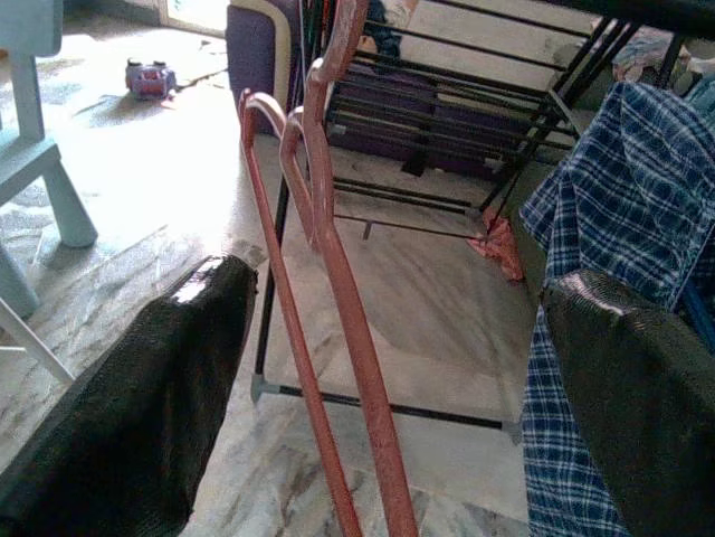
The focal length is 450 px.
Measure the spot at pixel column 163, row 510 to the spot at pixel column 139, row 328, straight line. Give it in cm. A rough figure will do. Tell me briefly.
Looks like 3 centimeters.

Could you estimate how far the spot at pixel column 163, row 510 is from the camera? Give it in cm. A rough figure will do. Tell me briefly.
Somewhere near 6 centimeters.

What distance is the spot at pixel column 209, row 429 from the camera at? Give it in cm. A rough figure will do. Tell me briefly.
Close to 8 centimeters.

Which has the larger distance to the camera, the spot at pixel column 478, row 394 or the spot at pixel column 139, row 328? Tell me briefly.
Probably the spot at pixel column 478, row 394.

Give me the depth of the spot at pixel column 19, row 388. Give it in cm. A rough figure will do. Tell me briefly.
Its depth is about 80 centimeters.

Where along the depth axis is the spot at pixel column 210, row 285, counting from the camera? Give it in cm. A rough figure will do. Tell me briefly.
Roughly 8 centimeters.

